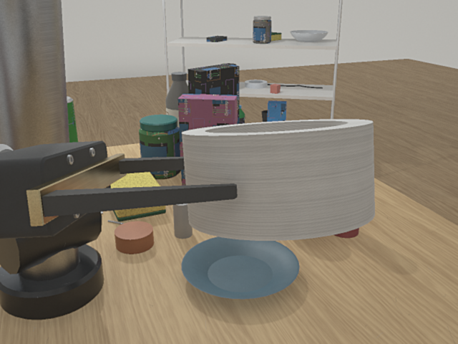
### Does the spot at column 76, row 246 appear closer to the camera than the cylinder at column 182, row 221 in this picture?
yes

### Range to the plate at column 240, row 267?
59.2 cm

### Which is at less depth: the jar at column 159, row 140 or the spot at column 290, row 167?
the spot at column 290, row 167

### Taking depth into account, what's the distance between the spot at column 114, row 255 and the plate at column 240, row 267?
16.7 cm

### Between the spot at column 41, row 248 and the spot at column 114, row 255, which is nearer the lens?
the spot at column 41, row 248

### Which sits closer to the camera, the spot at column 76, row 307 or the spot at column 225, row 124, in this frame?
the spot at column 76, row 307

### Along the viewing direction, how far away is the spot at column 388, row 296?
54.3 cm

